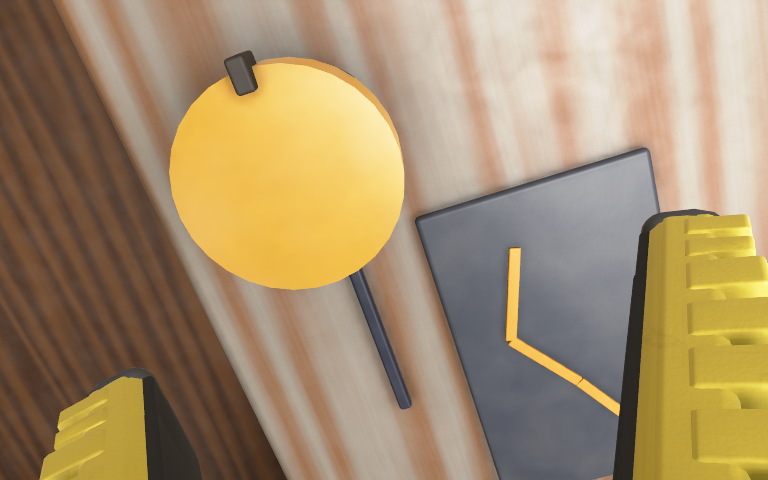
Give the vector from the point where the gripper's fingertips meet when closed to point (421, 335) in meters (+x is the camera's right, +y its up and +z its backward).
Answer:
(0.024, -0.047, -0.322)

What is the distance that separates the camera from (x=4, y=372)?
1.348 metres

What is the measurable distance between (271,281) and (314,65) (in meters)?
0.116

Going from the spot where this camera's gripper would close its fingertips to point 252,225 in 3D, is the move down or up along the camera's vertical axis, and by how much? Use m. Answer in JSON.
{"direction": "up", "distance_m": 0.032}

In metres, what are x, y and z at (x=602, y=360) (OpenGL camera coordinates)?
(0.161, -0.089, -0.459)

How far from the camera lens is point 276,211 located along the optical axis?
320 millimetres

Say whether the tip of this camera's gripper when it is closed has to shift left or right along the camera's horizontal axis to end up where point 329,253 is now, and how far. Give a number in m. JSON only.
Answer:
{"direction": "left", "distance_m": 0.033}

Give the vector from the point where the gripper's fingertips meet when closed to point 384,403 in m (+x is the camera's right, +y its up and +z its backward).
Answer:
(-0.003, -0.103, -0.344)

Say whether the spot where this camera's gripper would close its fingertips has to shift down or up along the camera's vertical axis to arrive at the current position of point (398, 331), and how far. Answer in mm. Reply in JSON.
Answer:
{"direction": "down", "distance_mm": 43}

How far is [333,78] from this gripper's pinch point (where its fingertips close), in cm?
19.1

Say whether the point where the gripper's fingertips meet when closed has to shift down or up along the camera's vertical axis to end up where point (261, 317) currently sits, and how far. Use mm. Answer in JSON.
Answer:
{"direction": "down", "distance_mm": 32}

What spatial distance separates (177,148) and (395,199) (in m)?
0.112

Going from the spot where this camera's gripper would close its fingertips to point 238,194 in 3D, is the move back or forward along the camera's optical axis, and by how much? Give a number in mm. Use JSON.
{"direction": "forward", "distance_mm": 179}

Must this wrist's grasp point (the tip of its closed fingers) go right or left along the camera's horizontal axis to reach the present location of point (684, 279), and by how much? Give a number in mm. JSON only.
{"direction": "right", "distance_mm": 45}

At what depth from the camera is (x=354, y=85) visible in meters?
0.305

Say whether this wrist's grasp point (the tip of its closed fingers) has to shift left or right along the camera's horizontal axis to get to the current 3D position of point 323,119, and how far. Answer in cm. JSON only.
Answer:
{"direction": "left", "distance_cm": 3.3}

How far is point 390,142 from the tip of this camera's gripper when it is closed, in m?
0.186

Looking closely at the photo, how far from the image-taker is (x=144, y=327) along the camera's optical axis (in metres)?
1.307

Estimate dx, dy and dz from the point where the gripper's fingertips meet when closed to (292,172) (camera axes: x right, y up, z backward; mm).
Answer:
(-50, 58, -174)
